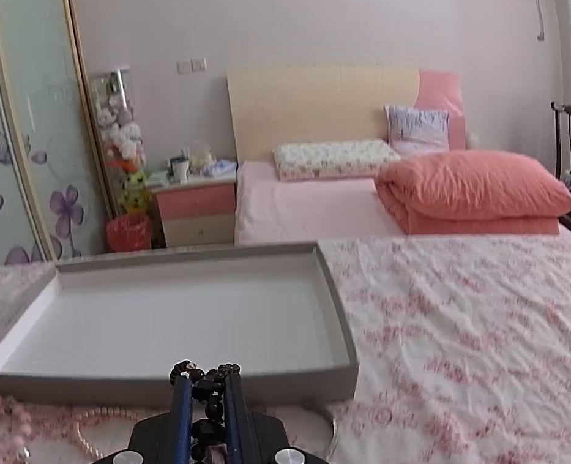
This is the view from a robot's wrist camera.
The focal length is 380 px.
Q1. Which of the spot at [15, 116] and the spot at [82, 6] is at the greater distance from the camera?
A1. The spot at [82, 6]

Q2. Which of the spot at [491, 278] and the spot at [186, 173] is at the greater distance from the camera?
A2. The spot at [186, 173]

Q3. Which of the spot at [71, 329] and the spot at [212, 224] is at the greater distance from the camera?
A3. The spot at [212, 224]

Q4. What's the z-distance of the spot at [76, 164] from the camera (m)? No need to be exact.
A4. 1.9m

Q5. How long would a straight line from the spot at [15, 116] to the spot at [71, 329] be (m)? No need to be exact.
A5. 1.5m

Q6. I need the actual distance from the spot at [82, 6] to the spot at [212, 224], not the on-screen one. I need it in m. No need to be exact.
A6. 1.7m

